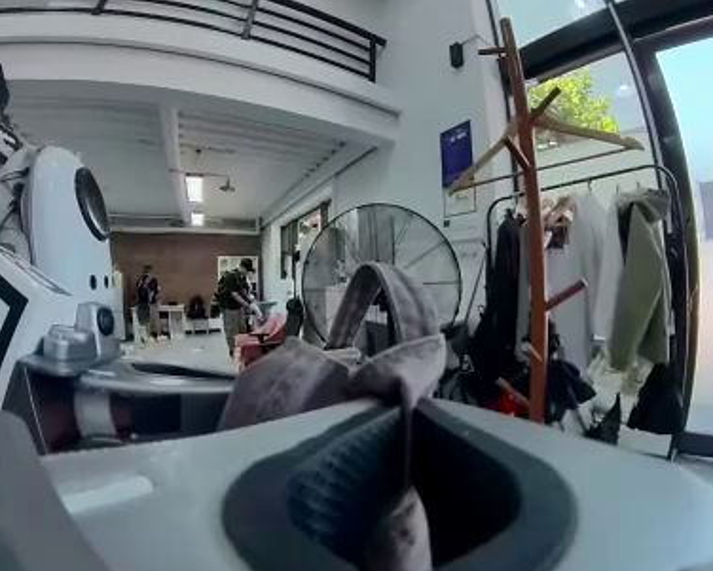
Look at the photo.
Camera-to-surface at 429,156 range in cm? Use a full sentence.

Seen from the camera, the surface at 429,156 lies at a depth of 196 cm.

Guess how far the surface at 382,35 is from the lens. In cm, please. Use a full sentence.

Along the camera's viewing axis, the surface at 382,35 is 240 cm out.

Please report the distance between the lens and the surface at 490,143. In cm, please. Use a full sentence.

The range from the camera to the surface at 490,143 is 151 cm.

